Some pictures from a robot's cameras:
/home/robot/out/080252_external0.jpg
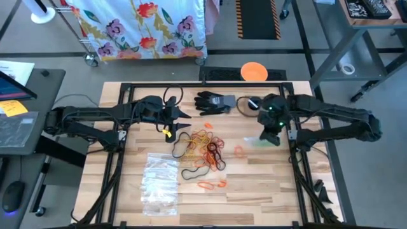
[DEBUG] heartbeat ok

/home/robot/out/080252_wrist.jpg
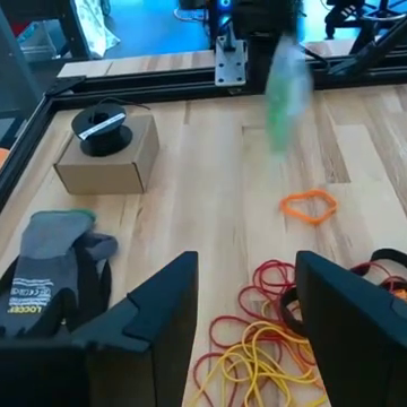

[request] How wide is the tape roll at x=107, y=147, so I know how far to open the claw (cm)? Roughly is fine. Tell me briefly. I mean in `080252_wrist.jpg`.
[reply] Around 6 centimetres, I'd say.
